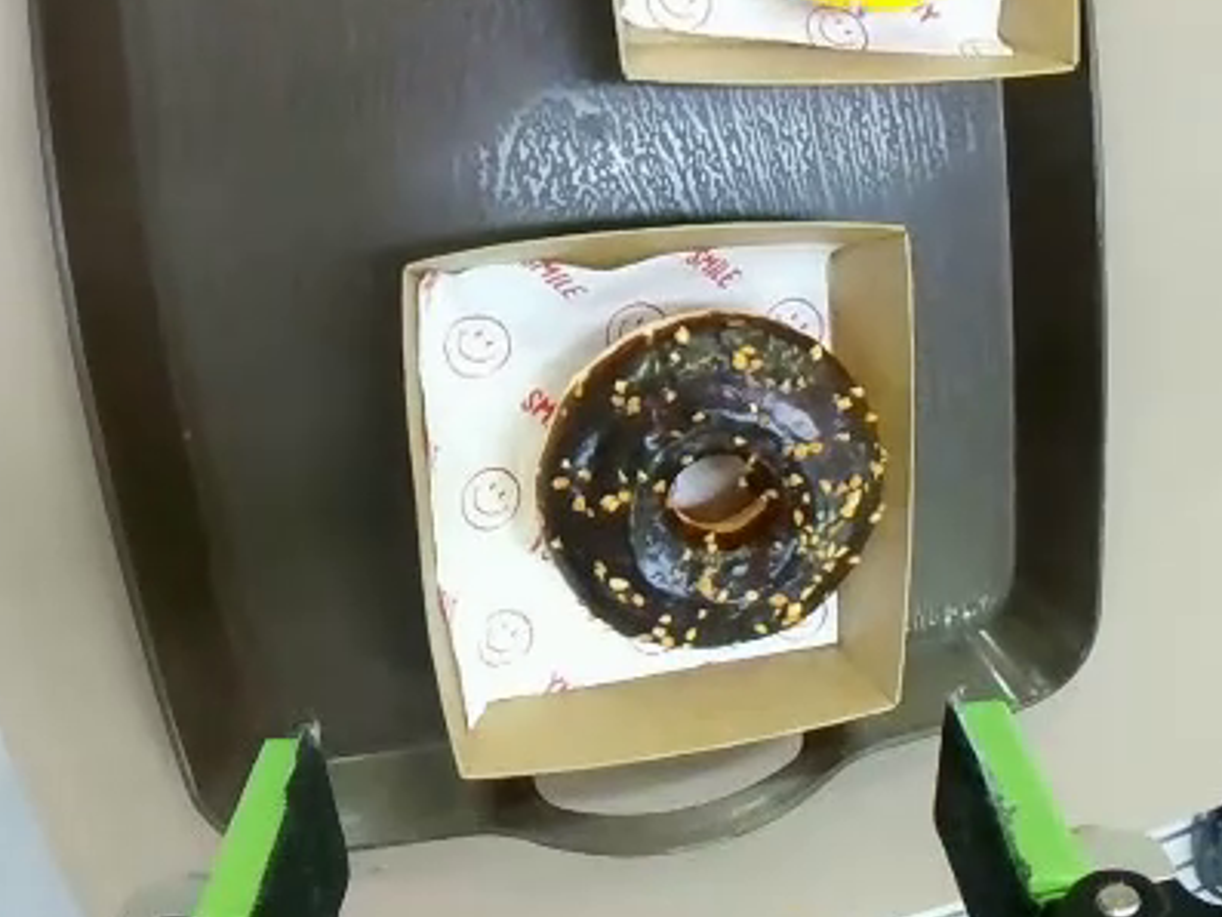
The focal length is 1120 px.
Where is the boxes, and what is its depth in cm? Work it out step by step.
Location: (884, 555)
Edges: (650, 230), (694, 754)
Size in pixels = √((694 - 650)² + (754 - 230)²) = 526 px
Physical size ≈ 14.7 cm
Depth = focal length × physical size / size in pixels = 1120 × 14.7 / 526 = 31.3 cm
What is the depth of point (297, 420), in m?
0.298
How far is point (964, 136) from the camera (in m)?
0.323
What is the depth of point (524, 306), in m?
0.292
